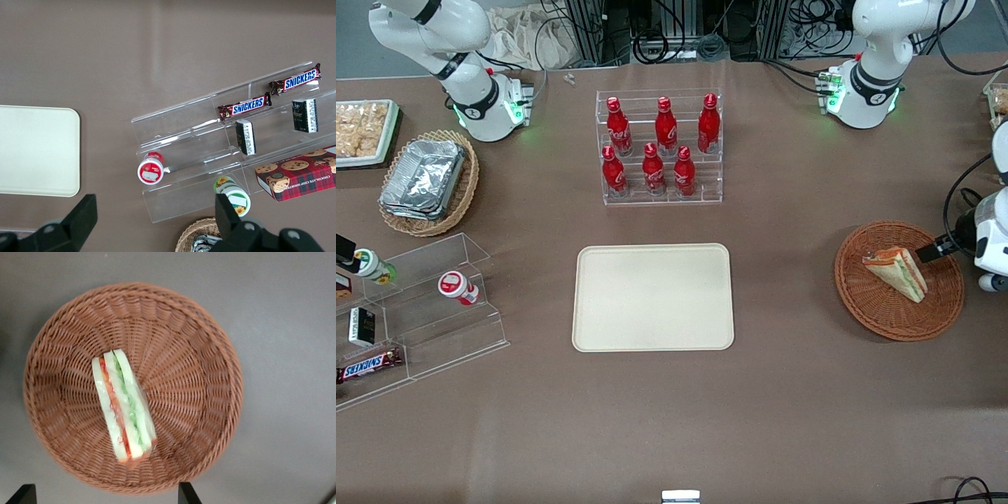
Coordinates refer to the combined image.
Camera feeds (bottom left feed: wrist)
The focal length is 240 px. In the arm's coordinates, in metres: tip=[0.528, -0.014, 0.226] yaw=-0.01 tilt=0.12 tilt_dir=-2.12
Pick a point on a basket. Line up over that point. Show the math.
Basket: at (200, 364)
Going straight down, the gripper lands at: (134, 425)
Error right in the image ≈ 0.089 m
Error up in the image ≈ 0.058 m
Image right, in the arm's axes = (cos(yaw), sin(yaw)) = (cos(-0.01), sin(-0.01)) = (1.000, -0.010)
Image up, in the arm's axes = (-sin(yaw), cos(yaw)) = (0.010, 1.000)
Move = error right · image right + error up · image up = 0.089 · (1.000, -0.010) + 0.058 · (0.010, 1.000) = (0.090, 0.057) m
Goal = tip + move = (0.528, -0.014) + (0.090, 0.057) = (0.618, 0.043) m
Length of the move = √(0.090² + 0.057²) = 0.107 m
Lined up already (within 0.02 m)? 0.107 ≥ 0.02, so no
